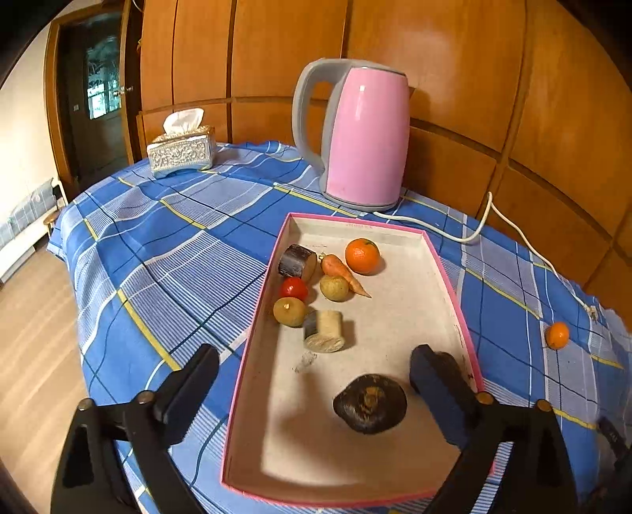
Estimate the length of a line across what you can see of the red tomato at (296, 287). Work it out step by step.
Real size ≈ 2.5 cm
Endpoints: (282, 285), (308, 290)
Size in pixels = √((308 - 282)² + (290 - 285)²) = 26 px
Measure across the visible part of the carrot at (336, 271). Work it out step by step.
Real size ≈ 5.9 cm
Endpoints: (320, 255), (360, 294)
Size in pixels = √((360 - 320)² + (294 - 255)²) = 56 px
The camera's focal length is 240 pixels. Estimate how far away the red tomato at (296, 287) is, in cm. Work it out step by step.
Distance from the camera = focal length · real size / size in pixels = 240 · 2.5 / 26 = 23.1 cm
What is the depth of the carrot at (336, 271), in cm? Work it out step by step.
Distance from the camera = focal length · real size / size in pixels = 240 · 5.9 / 56 = 25.3 cm
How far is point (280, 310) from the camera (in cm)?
20.4
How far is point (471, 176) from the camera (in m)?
0.403
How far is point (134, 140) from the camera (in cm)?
123.4
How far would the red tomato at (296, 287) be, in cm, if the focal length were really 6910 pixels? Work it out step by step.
Distance from the camera = focal length · real size / size in pixels = 6910 · 2.5 / 26 = 664.4 cm
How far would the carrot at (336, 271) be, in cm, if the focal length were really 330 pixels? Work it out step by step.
Distance from the camera = focal length · real size / size in pixels = 330 · 5.9 / 56 = 34.8 cm
